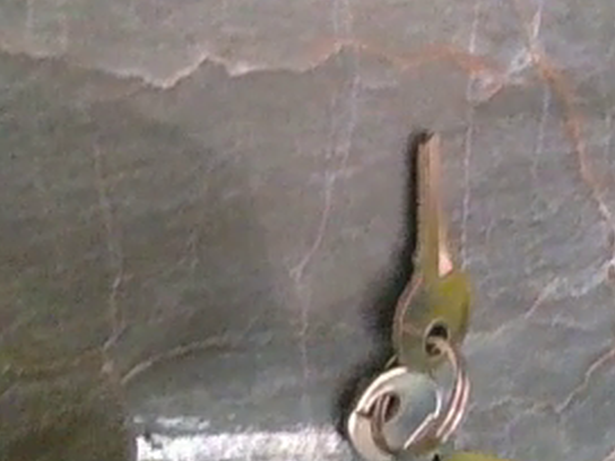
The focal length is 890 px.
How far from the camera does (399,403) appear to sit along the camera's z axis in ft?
0.384

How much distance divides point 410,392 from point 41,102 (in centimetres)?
6.0

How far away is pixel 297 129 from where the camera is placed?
0.325 ft

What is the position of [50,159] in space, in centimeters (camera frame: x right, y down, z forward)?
(-2.6, -0.7, 8.8)

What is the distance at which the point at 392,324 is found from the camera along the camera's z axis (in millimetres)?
114

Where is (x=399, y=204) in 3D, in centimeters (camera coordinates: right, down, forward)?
(1.1, -0.3, 10.9)

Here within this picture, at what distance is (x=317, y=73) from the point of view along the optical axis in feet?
0.320

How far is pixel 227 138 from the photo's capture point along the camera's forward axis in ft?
0.313

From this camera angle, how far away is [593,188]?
12.2 centimetres

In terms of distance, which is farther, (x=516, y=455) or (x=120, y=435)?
(x=516, y=455)

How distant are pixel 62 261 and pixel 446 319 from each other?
50mm

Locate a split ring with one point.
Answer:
(403, 407)

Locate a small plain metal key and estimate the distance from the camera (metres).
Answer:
(428, 272), 0.113 metres

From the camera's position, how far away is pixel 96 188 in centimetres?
9.1

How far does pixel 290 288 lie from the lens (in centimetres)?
10.6

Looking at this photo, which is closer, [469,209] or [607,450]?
[469,209]

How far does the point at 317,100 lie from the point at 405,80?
1.2 cm

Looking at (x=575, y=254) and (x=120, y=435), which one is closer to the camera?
(x=120, y=435)
